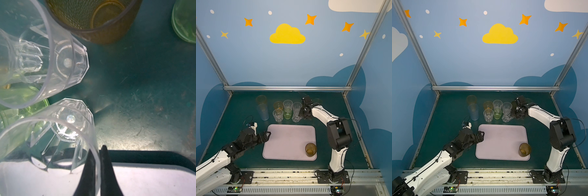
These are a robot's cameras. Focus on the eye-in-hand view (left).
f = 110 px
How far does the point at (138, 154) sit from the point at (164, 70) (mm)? 108 millimetres or so.
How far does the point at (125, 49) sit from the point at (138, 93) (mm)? 56 millimetres or so.
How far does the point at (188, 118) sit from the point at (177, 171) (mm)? 58 millimetres or so.
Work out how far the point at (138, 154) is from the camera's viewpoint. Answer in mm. About 158 millimetres.
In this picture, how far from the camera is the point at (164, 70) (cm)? Roughly 13.1 centimetres from the viewpoint.
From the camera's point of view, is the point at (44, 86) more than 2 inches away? yes
